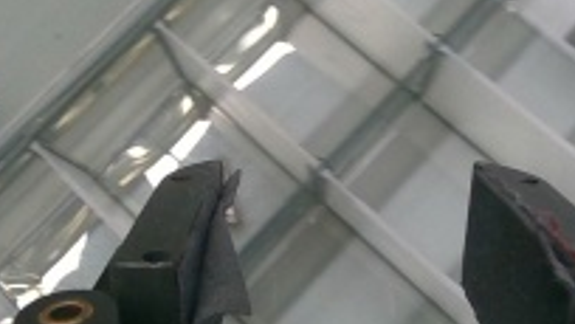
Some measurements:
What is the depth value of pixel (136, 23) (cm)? Maybe 17.7 cm.
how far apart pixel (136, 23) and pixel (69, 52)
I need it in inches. The distance is about 2.2 in.
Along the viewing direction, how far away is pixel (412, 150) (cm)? 20.5 cm from the camera.
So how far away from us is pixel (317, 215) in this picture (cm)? Close to 20.1 cm.
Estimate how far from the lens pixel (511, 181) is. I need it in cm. Roughly 9.5 cm.
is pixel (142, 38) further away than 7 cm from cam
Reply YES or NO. YES
